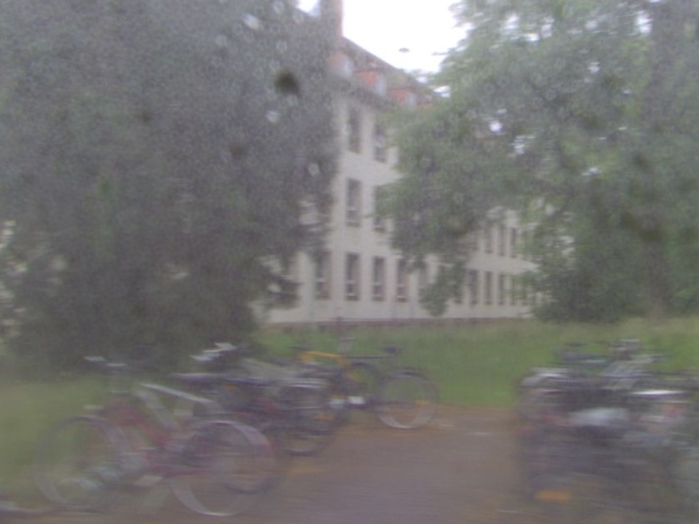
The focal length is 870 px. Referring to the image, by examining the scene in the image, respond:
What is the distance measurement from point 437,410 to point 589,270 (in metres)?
24.0

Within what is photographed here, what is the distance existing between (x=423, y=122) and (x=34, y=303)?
14.3 meters

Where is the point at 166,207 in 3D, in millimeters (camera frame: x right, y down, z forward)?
(-2540, -719, 12303)

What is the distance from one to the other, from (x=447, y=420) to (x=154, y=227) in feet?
15.5

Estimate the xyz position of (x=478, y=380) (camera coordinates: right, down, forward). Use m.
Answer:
(2.25, 1.99, 14.99)

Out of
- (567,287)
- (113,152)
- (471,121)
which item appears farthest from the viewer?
(567,287)

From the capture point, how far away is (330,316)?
40.8 metres

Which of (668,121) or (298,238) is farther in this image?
(668,121)

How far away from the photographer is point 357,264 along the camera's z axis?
43451 millimetres

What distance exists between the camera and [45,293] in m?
15.5

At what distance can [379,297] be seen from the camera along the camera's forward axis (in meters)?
45.3

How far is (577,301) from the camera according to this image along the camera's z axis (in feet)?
112

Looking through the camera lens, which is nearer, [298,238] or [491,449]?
[491,449]

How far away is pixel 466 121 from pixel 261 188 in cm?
1311

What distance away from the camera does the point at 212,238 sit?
1368 centimetres

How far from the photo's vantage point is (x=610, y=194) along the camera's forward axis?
1049 inches

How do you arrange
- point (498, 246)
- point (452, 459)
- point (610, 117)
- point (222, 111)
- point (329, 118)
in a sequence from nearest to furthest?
point (452, 459) < point (222, 111) < point (329, 118) < point (610, 117) < point (498, 246)

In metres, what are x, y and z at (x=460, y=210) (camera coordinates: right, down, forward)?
(3.13, -1.38, 24.30)

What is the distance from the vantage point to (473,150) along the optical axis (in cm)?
2848

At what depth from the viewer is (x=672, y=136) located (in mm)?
23518

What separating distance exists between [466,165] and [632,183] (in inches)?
180

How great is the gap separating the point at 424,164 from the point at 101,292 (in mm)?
13755

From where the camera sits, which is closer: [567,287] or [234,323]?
[234,323]
